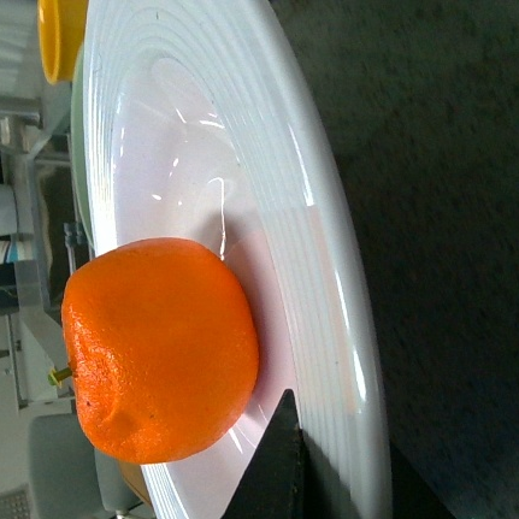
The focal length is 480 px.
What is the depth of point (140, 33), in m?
0.134
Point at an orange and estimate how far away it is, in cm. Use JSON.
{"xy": [161, 337], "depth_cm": 13.5}
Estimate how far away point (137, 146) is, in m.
0.191
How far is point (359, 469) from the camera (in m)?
0.067
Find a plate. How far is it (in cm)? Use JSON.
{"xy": [207, 147], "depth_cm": 16.2}
